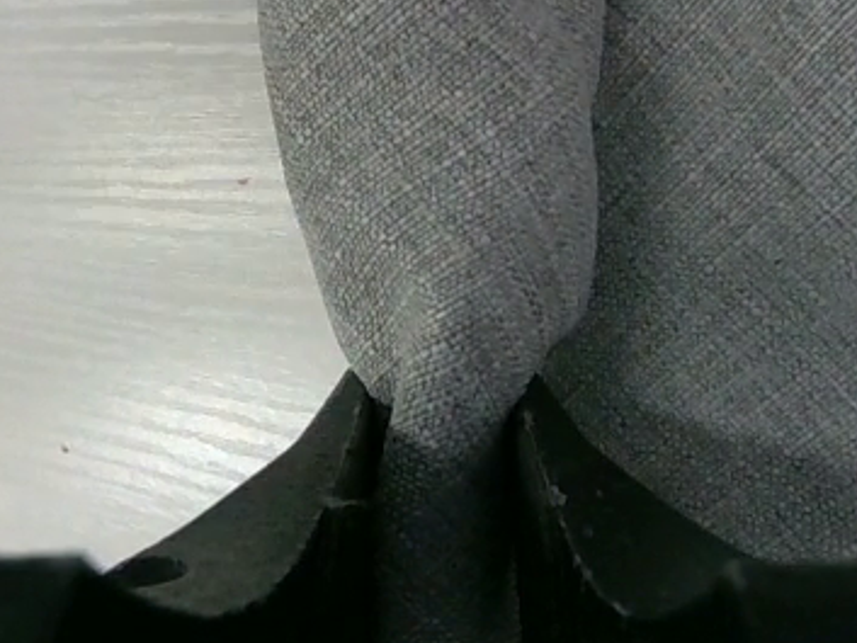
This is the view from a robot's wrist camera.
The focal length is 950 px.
You're trying to reach the cloth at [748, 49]. Move left or right? Answer: Right.
Along the gripper's pointing direction, how far is the fingertip plane from the cloth? Answer: 2.0 centimeters.
